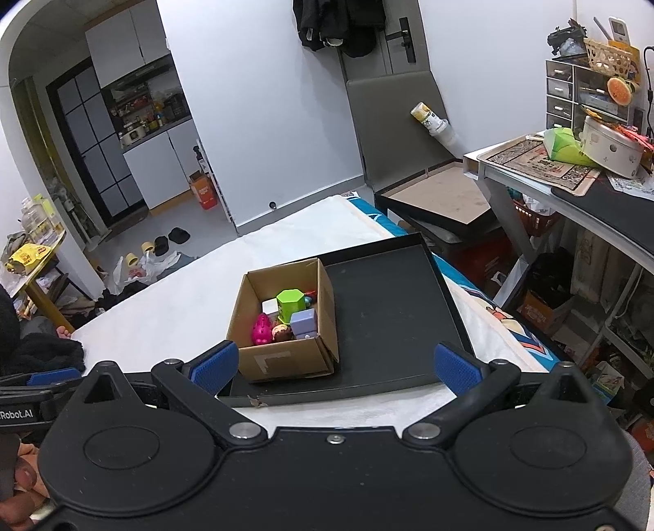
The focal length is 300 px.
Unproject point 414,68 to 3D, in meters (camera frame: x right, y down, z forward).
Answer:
(0.312, -0.793, 0.980)

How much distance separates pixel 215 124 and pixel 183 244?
86.1 cm

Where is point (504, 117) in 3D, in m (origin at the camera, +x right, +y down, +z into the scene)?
(0.516, -0.469, 0.742)

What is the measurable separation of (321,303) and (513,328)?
1.021 ft

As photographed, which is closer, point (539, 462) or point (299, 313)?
point (539, 462)

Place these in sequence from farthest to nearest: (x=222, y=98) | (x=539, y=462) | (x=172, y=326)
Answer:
(x=222, y=98) → (x=172, y=326) → (x=539, y=462)

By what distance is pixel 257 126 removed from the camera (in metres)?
1.469

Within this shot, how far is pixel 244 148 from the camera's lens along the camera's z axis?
150.4 centimetres

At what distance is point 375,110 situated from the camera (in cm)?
87.8

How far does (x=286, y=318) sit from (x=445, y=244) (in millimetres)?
395

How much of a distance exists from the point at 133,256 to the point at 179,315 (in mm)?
1584

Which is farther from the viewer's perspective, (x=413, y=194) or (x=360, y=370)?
(x=413, y=194)

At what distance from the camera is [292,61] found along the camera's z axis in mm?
1334

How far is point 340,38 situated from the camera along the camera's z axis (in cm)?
103.7

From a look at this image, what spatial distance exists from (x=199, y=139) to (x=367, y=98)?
1.006 m

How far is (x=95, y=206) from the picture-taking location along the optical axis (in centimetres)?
249.2

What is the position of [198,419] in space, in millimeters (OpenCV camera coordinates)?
(-31, 34, 58)

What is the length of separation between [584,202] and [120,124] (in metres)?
3.367

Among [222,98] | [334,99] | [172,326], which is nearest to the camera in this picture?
[172,326]

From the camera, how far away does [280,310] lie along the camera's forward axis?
20.33 inches

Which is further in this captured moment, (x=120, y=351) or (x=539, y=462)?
(x=120, y=351)

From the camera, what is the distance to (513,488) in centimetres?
3.5

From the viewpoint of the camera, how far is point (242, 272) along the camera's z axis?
71.8 centimetres
